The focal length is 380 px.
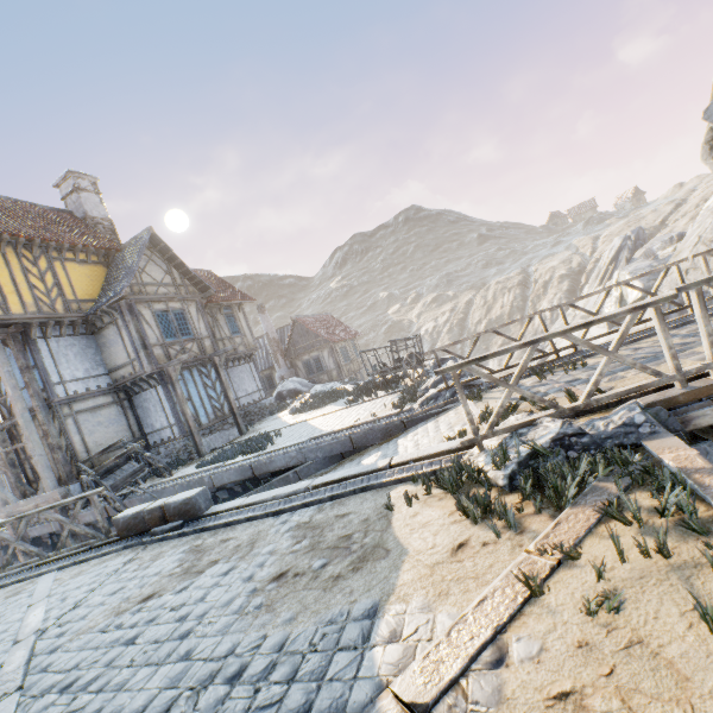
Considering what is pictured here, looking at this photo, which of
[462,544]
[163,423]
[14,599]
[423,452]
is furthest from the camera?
[163,423]

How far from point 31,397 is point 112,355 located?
305 cm

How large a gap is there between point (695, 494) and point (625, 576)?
111 centimetres

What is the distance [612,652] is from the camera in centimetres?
205

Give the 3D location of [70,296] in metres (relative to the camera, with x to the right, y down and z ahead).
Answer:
(-11.23, -2.34, 14.96)

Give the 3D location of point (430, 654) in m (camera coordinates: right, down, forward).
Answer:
(0.47, 1.89, 2.41)

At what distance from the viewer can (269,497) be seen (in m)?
6.50

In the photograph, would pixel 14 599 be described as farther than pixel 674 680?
Yes

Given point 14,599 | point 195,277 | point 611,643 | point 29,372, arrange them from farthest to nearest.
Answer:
point 195,277
point 29,372
point 14,599
point 611,643

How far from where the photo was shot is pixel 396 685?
2.28 m

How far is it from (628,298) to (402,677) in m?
35.1

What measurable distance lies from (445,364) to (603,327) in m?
25.3

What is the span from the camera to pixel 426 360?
1592 cm

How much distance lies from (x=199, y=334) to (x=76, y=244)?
5835mm

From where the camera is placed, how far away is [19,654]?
4482 mm

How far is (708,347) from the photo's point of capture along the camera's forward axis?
4.55 meters

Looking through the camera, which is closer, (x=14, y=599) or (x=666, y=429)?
(x=666, y=429)

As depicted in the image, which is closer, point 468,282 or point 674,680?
point 674,680

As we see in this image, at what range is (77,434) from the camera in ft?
46.2

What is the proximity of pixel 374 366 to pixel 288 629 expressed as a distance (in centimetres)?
1183

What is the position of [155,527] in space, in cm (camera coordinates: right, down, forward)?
(-383, 325, 721)

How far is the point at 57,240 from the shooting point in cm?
1479

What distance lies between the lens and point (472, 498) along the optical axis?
377 centimetres
